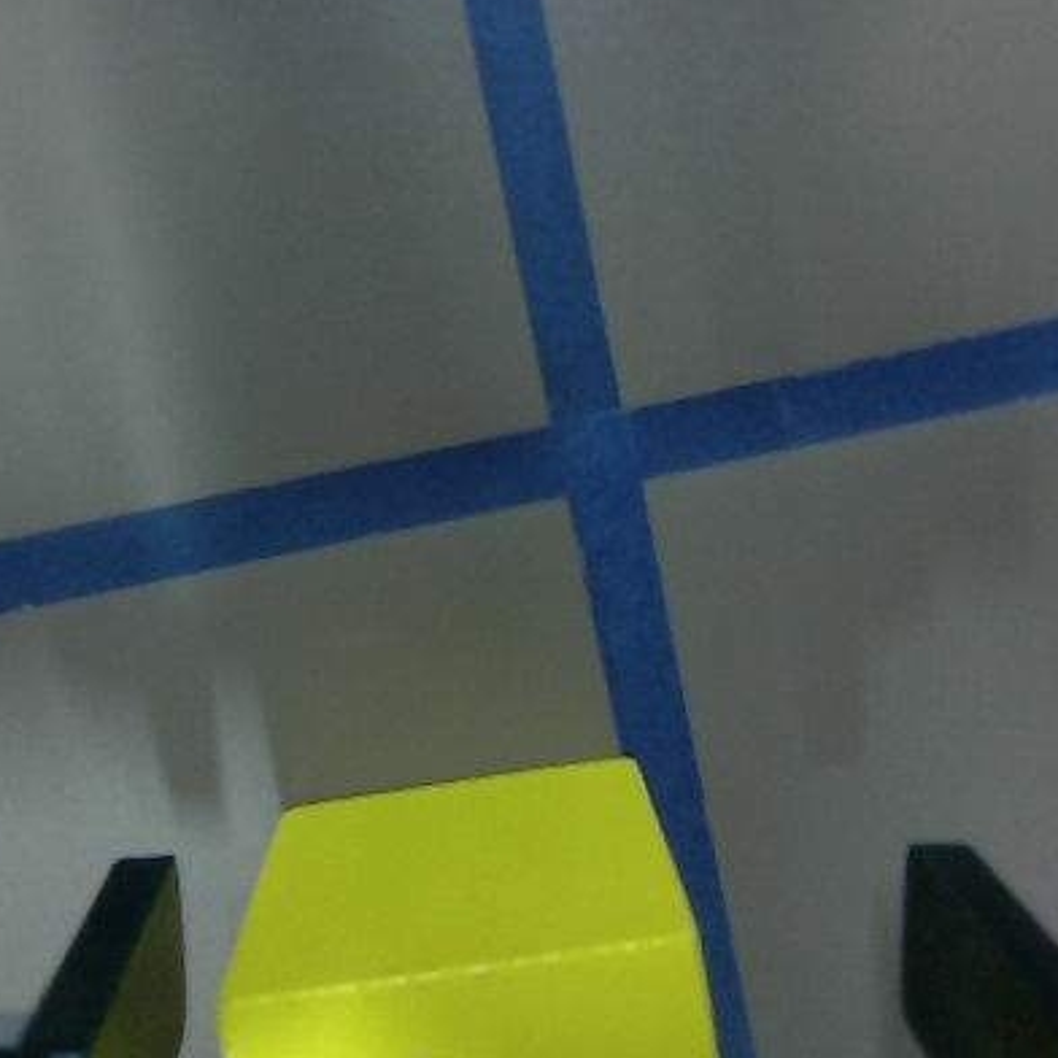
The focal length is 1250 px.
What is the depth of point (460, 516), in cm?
17.1
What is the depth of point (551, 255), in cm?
16.7
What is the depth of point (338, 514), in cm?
17.1
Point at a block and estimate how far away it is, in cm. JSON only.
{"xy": [481, 929], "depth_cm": 13.3}
